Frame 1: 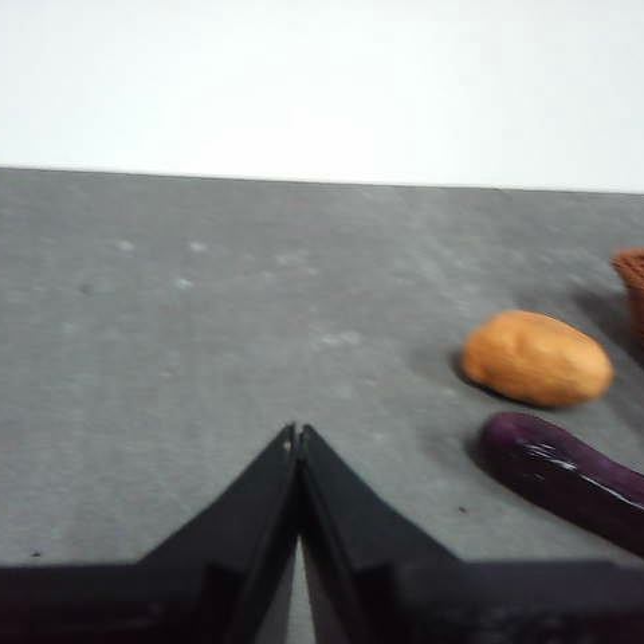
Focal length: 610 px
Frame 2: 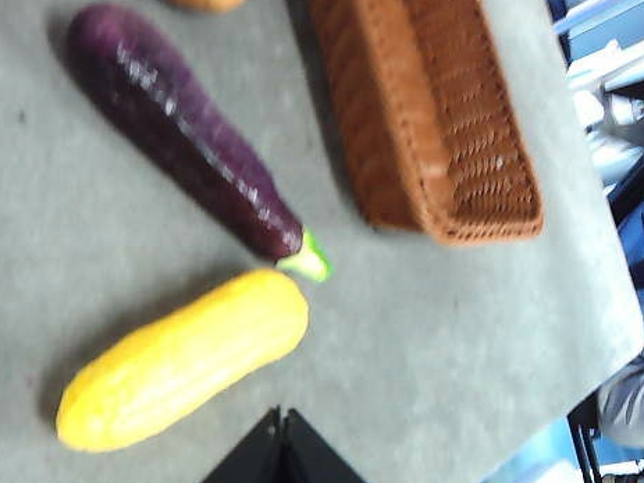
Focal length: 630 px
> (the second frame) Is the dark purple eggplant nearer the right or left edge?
left
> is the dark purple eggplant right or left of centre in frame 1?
right
